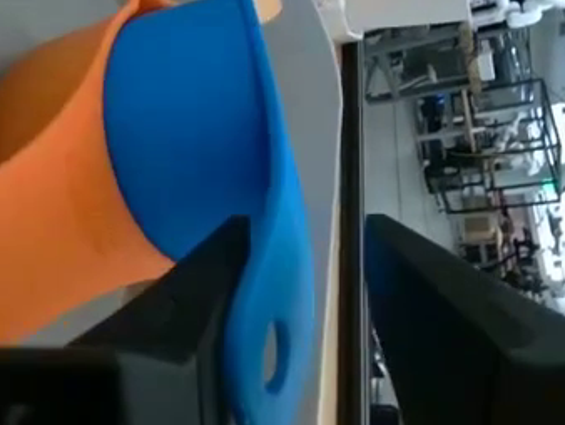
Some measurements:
- Is the gripper located left or right of the blue cup at column 193, row 126 in the camera view?
a: right b: left
- a: right
- The blue cup at column 193, row 126 is the destination. Which way should the orange cup at column 50, row 208 be pushed: left or right?
a: right b: left
- a: right
- Is the orange cup at column 50, row 208 down or up from the blue cup at column 193, row 126, going by the image?
a: up b: down
- b: down
